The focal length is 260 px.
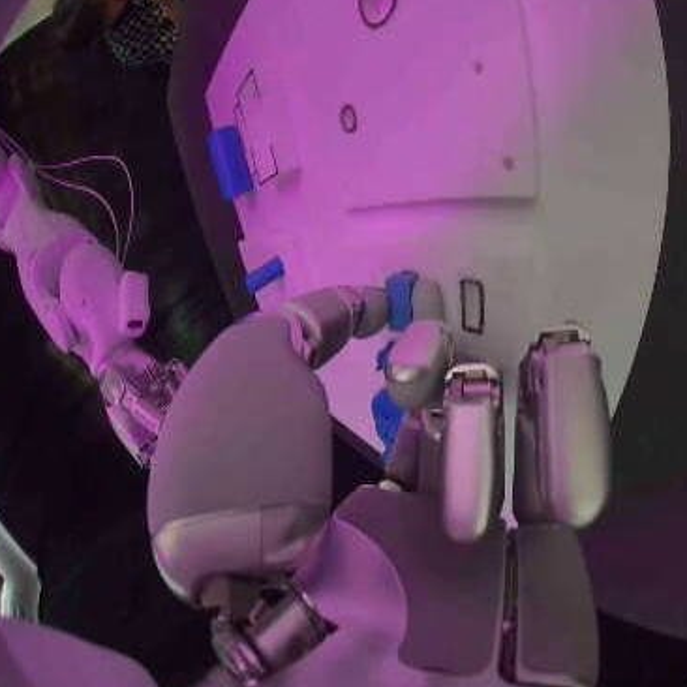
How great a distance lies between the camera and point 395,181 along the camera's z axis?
4.44 inches

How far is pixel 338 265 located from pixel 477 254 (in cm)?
10.5

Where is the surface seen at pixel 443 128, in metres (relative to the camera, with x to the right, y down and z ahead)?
(0.039, -0.071, 0.083)

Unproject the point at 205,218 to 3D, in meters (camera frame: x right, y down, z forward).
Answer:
(-0.307, -0.216, 0.490)

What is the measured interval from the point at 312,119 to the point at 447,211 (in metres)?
0.10

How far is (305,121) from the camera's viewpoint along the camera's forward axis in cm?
14.2

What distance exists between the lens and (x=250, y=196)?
25.7 centimetres

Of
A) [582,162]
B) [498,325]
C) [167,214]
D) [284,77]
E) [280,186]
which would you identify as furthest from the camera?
[167,214]

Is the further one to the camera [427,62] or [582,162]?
[427,62]

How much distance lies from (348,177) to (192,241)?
1219mm

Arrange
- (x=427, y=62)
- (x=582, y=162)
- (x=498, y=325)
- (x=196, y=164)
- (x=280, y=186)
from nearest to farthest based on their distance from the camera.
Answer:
(x=582, y=162)
(x=427, y=62)
(x=498, y=325)
(x=280, y=186)
(x=196, y=164)

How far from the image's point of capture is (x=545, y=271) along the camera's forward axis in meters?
0.08

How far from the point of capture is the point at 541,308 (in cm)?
8.8

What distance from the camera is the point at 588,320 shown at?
0.07 metres

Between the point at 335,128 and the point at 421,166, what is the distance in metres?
0.06

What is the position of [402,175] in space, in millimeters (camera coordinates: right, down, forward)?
(27, -65, 108)

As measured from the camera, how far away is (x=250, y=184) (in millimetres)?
232

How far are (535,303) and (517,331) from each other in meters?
0.01

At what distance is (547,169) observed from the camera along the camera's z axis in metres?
0.07

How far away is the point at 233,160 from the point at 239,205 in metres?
0.08

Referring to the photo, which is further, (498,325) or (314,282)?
(314,282)

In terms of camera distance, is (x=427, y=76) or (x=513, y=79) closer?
(x=513, y=79)

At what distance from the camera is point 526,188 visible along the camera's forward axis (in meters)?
0.07
